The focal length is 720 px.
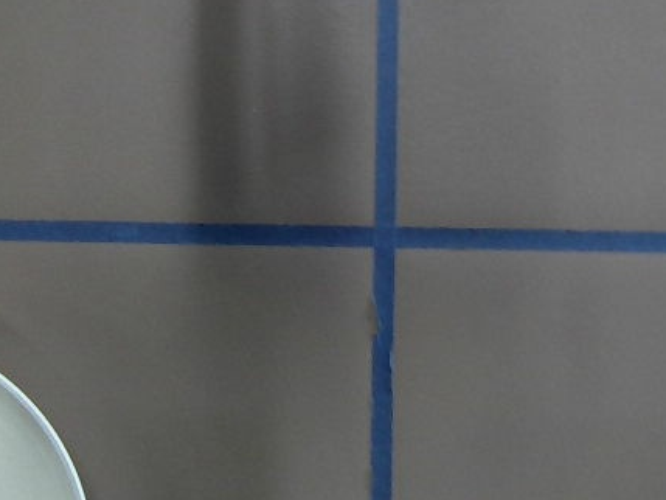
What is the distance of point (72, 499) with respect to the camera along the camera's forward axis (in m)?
0.32

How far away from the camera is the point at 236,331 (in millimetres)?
334

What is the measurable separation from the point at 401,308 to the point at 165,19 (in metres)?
0.18

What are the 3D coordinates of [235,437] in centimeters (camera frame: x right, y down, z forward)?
(-4.5, 8.6, 33.1)

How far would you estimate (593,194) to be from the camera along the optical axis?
13.17 inches

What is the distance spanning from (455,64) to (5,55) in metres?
0.21

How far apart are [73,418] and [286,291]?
115 millimetres

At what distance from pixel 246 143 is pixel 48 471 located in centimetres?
17.3

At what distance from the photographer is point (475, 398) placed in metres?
0.33

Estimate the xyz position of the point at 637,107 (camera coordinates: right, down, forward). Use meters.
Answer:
(0.143, -0.067, 0.336)

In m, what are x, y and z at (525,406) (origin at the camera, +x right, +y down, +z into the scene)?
(0.089, 0.072, 0.330)

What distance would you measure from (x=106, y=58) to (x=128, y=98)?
0.072ft

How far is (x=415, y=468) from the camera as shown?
1.079ft

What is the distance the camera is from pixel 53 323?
33.6cm

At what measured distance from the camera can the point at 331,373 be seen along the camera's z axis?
33.2cm

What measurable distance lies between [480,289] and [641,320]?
0.249ft

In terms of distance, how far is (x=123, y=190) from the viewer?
338 millimetres

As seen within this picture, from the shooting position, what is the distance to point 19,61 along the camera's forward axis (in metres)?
0.34
